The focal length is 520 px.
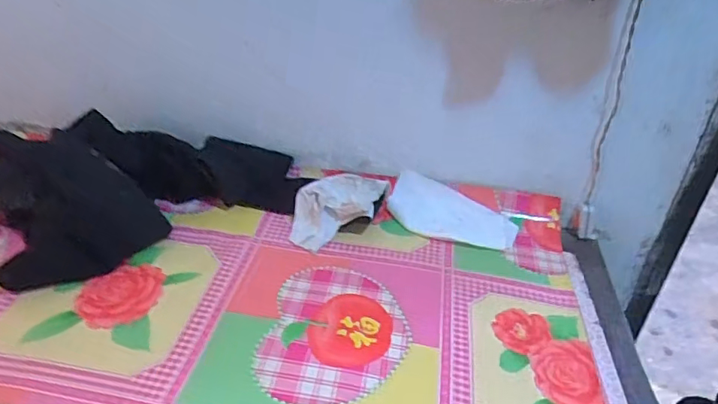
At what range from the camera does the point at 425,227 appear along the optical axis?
0.86m

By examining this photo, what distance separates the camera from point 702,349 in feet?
6.09

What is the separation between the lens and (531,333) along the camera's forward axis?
67.9 centimetres

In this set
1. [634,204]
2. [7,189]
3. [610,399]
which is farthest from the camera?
[634,204]

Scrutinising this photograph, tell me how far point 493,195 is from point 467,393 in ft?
1.24

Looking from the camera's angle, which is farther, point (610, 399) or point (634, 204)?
point (634, 204)

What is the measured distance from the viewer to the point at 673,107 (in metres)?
0.78

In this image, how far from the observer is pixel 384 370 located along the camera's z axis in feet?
1.99

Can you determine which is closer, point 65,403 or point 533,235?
point 65,403

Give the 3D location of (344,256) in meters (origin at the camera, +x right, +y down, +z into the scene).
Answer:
(-0.023, 0.082, 0.789)

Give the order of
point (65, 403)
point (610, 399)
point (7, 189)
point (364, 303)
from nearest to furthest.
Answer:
1. point (65, 403)
2. point (610, 399)
3. point (364, 303)
4. point (7, 189)

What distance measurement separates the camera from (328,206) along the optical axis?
2.725 ft

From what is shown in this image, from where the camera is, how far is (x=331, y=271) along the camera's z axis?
29.69 inches

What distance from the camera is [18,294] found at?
0.68 metres

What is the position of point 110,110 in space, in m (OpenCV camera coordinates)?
(-0.489, -0.179, 1.006)

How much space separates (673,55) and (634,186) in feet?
0.68

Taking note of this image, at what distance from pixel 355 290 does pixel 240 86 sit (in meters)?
0.41

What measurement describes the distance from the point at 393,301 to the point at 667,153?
1.586 ft

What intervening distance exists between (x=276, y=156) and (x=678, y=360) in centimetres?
161.4

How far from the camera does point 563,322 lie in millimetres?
699

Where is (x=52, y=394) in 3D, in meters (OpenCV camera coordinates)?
(-0.333, 0.209, 0.552)

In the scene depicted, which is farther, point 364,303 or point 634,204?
point 634,204

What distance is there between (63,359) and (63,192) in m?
0.27
